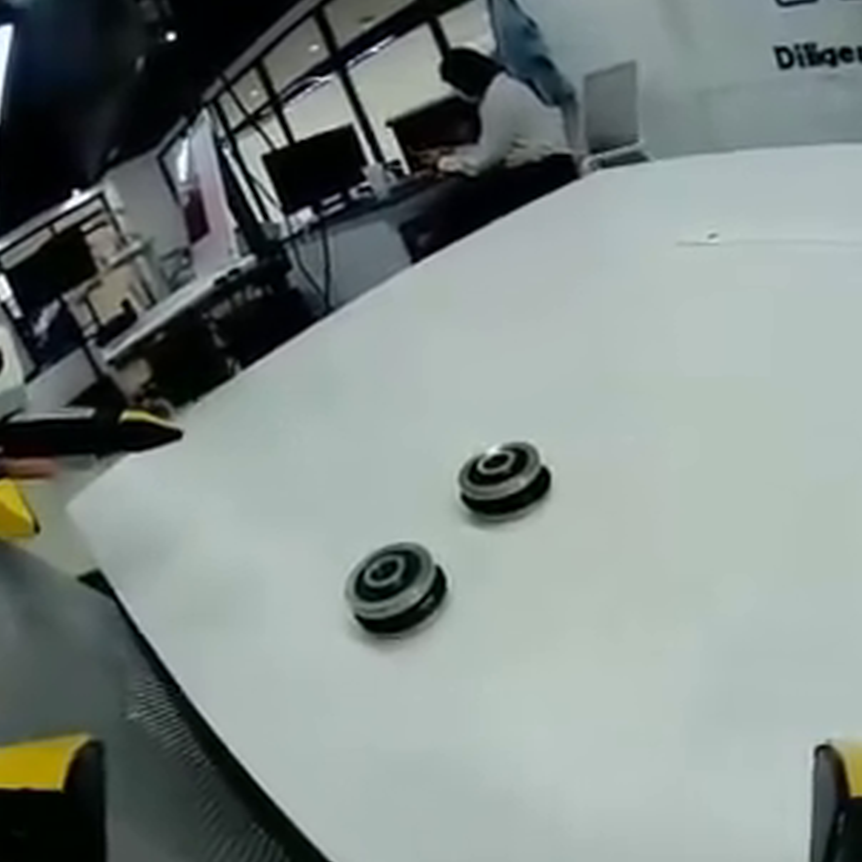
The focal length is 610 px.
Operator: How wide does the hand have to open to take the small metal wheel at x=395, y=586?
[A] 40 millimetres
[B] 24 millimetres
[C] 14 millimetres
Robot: [A]
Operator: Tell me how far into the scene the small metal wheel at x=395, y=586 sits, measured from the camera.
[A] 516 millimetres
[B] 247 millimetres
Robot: [B]
